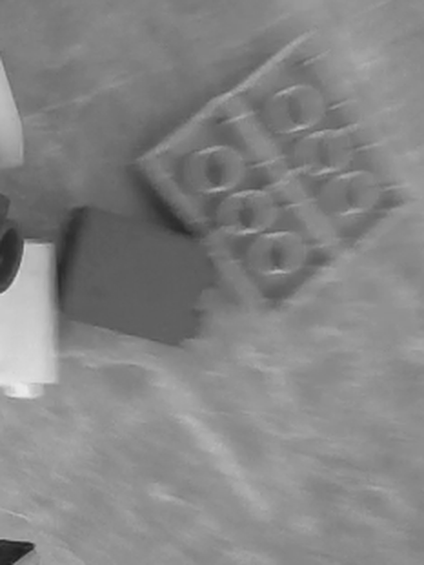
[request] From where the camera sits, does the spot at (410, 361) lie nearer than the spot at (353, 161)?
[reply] No.
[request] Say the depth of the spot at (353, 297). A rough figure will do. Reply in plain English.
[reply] The z-distance from the camera to the spot at (353, 297) is 260 mm.
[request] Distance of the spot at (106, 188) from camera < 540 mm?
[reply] Yes.
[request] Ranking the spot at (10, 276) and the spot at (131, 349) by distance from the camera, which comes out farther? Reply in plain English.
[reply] Of the spot at (10, 276) and the spot at (131, 349), the one farther from the camera is the spot at (131, 349).
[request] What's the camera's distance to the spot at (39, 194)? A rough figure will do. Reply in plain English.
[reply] The distance from the camera to the spot at (39, 194) comes out to 226 mm.
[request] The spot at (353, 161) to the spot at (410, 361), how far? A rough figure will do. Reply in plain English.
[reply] Measured in 3D, the distance from the spot at (353, 161) to the spot at (410, 361) is 84 mm.
